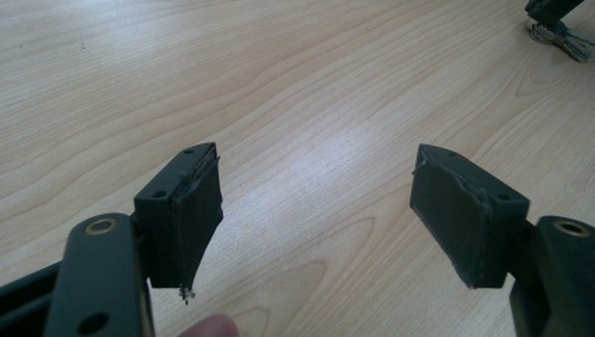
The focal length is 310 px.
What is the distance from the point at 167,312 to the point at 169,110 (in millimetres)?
117

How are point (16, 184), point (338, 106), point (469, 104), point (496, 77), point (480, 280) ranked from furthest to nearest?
point (496, 77)
point (469, 104)
point (338, 106)
point (16, 184)
point (480, 280)

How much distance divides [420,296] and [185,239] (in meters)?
0.130

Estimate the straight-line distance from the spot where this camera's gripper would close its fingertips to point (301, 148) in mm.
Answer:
85

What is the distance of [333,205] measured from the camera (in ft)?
0.579

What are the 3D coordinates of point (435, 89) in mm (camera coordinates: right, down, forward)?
(108, -62, 237)

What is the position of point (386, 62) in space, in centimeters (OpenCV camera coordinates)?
(7.1, -8.5, 24.3)

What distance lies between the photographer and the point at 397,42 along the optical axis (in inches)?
10.17

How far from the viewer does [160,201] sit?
0.241 ft

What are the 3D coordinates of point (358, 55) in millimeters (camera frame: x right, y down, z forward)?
(49, -90, 243)

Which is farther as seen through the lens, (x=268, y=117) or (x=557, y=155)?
(x=557, y=155)

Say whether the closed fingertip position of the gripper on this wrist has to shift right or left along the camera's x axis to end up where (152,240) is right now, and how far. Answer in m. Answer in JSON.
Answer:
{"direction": "left", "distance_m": 0.042}

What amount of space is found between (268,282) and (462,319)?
0.102 metres

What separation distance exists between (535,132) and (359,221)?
0.166m

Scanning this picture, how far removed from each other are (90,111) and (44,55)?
5.9 centimetres

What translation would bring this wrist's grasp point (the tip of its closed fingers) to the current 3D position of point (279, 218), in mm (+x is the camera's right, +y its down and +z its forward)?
(-14, 32, 60)

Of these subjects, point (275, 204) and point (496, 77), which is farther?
point (496, 77)

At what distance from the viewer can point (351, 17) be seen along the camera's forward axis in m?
0.266

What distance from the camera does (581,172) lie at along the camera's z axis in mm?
217

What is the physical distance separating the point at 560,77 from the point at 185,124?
1.042ft

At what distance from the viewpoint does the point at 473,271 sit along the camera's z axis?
78mm

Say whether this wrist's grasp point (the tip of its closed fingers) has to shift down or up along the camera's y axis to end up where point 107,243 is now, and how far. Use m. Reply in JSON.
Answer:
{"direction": "down", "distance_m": 0.021}

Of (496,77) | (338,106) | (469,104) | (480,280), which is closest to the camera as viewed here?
(480,280)

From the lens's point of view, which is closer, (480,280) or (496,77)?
(480,280)

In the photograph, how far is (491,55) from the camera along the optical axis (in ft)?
0.886

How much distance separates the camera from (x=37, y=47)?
0.653ft

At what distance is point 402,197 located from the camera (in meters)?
0.186
